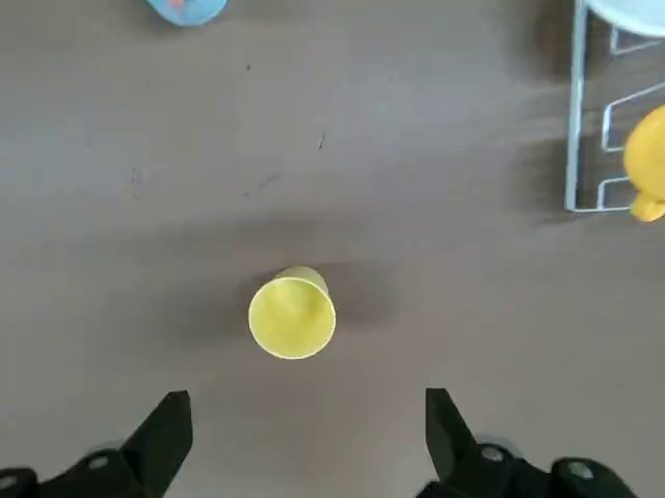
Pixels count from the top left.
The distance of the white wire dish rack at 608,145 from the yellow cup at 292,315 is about 0.354 metres.
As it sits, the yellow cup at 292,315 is 0.076 metres tall.
